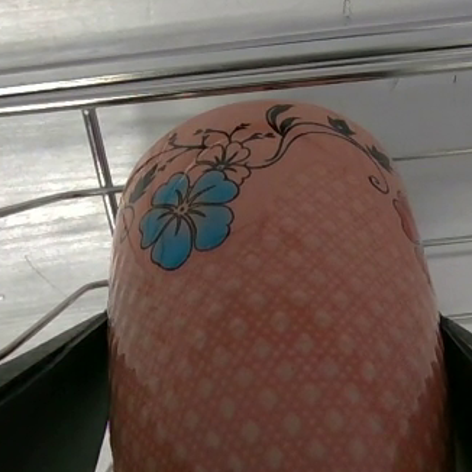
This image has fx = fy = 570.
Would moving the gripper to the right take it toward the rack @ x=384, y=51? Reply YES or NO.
YES
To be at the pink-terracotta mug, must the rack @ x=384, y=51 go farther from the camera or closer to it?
closer
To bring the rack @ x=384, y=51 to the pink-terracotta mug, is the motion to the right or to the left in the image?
left
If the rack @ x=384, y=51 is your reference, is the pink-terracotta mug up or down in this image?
down
